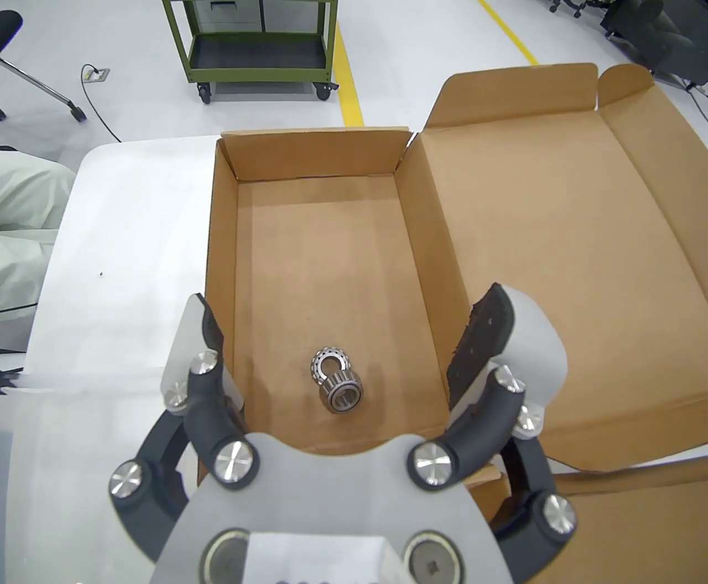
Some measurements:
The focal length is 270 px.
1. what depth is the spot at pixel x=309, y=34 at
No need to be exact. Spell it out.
one hundred twenty-three centimetres
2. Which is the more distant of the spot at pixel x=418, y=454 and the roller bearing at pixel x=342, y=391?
the roller bearing at pixel x=342, y=391
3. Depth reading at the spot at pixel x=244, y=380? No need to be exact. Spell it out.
twenty-four centimetres
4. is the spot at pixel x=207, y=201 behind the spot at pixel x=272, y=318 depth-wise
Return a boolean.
true
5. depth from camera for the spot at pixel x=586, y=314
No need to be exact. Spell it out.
twenty centimetres
